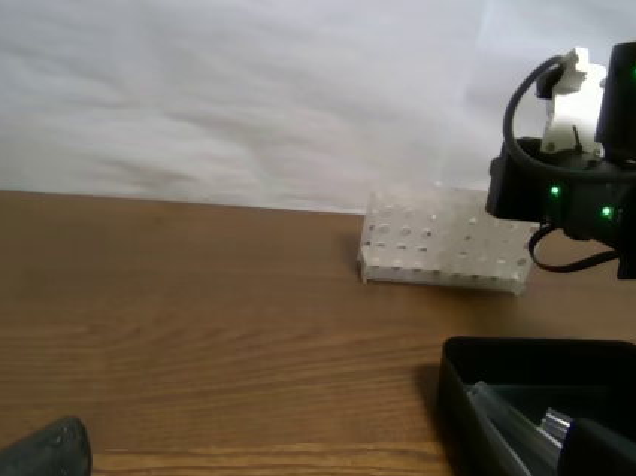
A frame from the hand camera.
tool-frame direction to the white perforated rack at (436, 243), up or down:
down
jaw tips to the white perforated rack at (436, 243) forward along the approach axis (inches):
15.2
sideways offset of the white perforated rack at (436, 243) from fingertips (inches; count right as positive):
+3.6
